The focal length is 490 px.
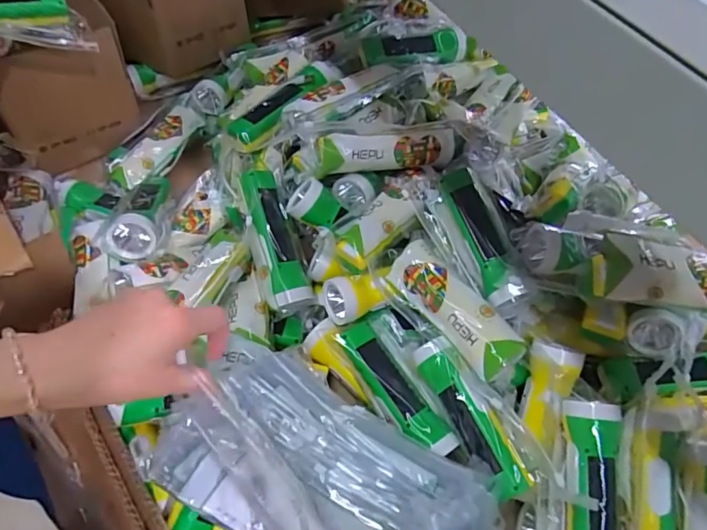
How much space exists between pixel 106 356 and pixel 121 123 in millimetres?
550

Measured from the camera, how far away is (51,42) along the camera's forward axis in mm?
558

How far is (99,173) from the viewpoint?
76.6cm

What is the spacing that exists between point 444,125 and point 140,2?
0.52 m

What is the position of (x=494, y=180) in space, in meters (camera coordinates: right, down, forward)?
(0.185, -0.111, 0.637)

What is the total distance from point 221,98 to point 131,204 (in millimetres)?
262

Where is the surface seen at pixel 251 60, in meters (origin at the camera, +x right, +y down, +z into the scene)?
(-0.161, -0.324, 0.781)

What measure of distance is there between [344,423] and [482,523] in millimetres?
149

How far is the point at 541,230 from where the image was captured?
0.51m

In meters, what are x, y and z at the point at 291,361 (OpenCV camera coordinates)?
(-0.063, 0.099, 0.503)

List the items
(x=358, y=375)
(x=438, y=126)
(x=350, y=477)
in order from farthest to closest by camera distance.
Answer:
(x=438, y=126)
(x=358, y=375)
(x=350, y=477)

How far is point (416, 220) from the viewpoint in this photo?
1.953 ft

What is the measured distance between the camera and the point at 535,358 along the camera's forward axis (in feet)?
1.61

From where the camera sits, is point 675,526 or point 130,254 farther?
point 130,254

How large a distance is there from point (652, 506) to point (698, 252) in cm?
25.1

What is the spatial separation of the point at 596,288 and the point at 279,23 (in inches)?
31.08

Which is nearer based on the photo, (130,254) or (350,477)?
(350,477)

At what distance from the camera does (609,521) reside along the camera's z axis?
0.44 m

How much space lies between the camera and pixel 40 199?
2.265 ft

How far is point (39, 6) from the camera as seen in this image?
53.3 centimetres

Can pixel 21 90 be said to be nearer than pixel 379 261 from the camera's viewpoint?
No

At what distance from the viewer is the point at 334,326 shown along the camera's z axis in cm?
56.4

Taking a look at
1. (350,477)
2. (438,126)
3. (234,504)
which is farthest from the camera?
(438,126)
